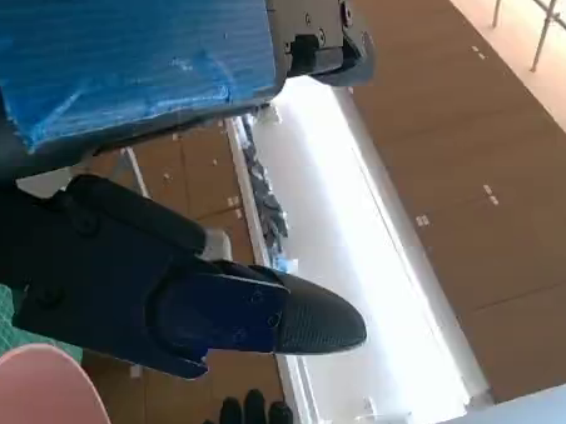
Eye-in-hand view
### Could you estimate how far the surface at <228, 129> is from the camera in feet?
~9.2 feet.

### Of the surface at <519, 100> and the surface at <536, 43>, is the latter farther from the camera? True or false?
True.

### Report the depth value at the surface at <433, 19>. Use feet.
~9.7 feet.

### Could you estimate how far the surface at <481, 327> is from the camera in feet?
~6.0 feet.

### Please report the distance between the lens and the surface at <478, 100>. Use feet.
~8.2 feet.

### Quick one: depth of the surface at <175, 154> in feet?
~8.9 feet.

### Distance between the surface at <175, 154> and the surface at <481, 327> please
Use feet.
~5.8 feet.

